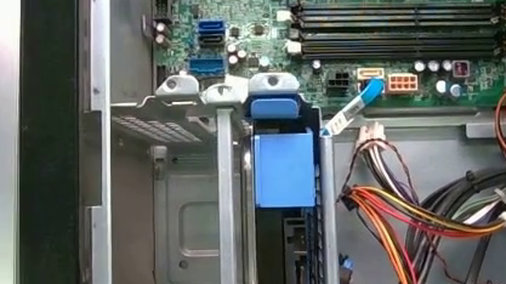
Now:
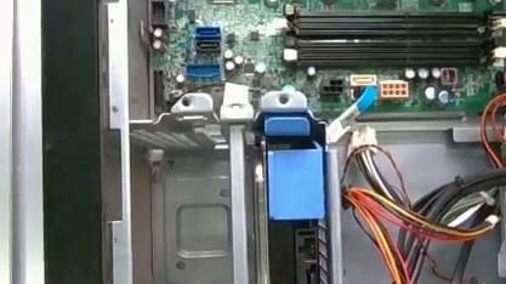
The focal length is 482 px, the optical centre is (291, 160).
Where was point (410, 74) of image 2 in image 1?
[420, 67]
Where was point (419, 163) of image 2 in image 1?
[430, 160]
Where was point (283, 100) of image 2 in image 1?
[272, 81]
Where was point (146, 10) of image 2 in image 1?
[149, 4]
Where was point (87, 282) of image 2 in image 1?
[64, 268]
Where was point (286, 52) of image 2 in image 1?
[290, 45]
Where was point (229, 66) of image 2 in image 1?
[233, 60]
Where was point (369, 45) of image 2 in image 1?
[377, 37]
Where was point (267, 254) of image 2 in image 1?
[256, 244]
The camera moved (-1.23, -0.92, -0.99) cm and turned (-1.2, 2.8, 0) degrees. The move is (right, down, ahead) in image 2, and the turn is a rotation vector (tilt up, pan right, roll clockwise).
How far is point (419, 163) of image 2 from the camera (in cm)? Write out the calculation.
In image 1: (430, 160)
Lens distortion: small
Corrected for the turn = (430, 160) rotated by (1.2, -2.8, 0) degrees = (405, 150)
Shift in x = 405 - 419 = -14 px
Pixels from centre = 405 - 291 = 114 px
Depth = (focal length * move right - pixels from centre * move ahead) / shift = (482 * (-1.23) - 114 * (-0.99)) / (-14) = (-592.86 - (-112.86)) / (-14) = -480 / (-14) = 34.3 cm
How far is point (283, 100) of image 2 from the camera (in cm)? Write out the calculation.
In image 1: (272, 81)
Lens distortion: small
Corrected for the turn = (272, 81) rotated by (1.2, -2.8, 0) degrees = (248, 70)
Shift in x = 248 - 283 = -35 px
Pixels from centre = 248 - 291 = -43 px
Depth = (focal length * move right - pixels from centre * move ahead) / shift = (482 * (-1.23) - (-43) * (-0.99)) / (-35) = (-592.86 - 42.57) / (-35) = -635.43 / (-35) = 18.2 cm
